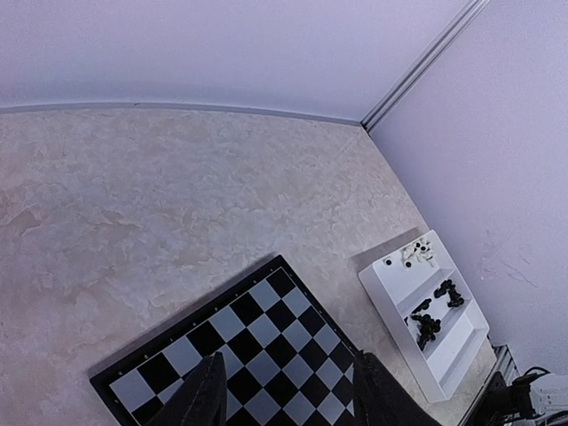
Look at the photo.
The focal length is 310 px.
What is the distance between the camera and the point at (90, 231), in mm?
About 314 millimetres from the camera.
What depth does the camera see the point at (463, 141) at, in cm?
That's 68.2 centimetres.
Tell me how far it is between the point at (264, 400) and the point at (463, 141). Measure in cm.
Around 71.6 centimetres.
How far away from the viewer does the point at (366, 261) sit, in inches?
20.7 inches or so.
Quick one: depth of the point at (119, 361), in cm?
24.6 centimetres from the camera.
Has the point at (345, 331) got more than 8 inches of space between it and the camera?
yes
